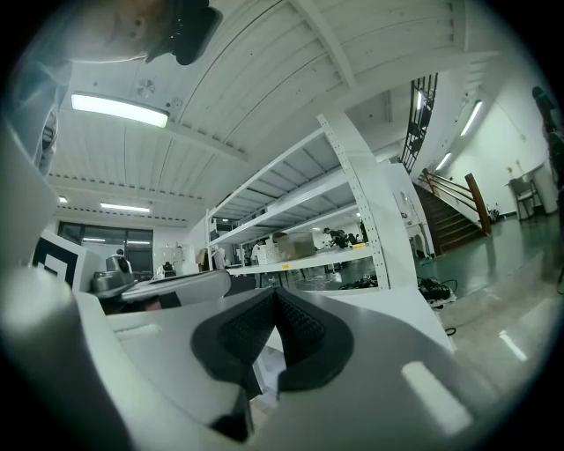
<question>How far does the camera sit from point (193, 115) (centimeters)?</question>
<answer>Roughly 122.6 centimeters.</answer>
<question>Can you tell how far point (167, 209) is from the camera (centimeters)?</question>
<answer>Roughly 322.0 centimeters.</answer>
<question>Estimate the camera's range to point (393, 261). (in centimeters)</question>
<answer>Roughly 78.5 centimeters.</answer>
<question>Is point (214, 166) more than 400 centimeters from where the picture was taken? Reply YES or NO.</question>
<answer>NO.</answer>
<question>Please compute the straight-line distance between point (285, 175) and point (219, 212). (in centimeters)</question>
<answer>Roughly 107.8 centimeters.</answer>
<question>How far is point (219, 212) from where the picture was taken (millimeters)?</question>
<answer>Roughly 1782 millimeters.</answer>
